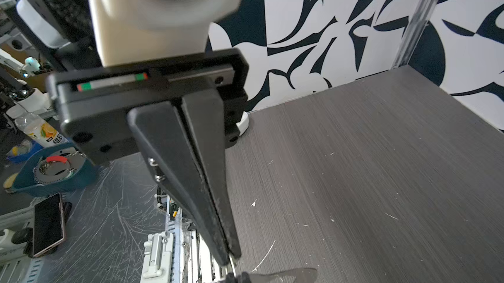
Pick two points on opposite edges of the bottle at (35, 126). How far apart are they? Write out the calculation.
Actual span ≈ 6.6 cm
Endpoints: (29, 136), (42, 119)
Span in the image = √((42 - 29)² + (136 - 119)²) = 21 px
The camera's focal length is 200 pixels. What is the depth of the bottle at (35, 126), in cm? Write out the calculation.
Distance = focal length · actual span / span in the image = 200 · 6.6 / 21 = 62.9 cm
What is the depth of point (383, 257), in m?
0.373
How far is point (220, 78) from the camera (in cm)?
11.9
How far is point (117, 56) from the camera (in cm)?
8.7
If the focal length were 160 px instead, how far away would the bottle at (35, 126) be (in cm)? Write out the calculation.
Distance = focal length · actual span / span in the image = 160 · 6.6 / 21 = 50.3 cm
